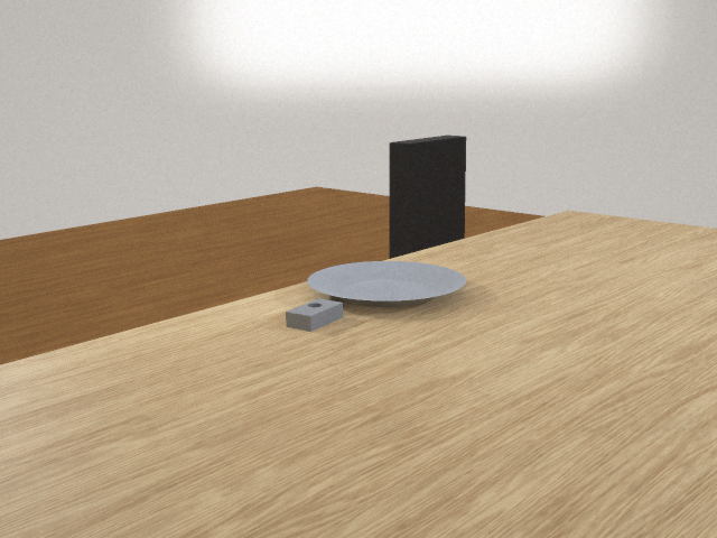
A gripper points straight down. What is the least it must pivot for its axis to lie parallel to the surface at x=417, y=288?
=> 89°
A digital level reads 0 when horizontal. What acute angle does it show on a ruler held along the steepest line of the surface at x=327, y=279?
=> 21°
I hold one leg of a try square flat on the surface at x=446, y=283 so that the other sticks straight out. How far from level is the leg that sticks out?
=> 68°
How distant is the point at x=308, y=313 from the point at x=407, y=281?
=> 9.6 inches
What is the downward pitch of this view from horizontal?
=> 14°
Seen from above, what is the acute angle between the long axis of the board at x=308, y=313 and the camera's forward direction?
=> 33°
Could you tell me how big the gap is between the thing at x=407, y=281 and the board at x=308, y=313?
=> 0.6 inches
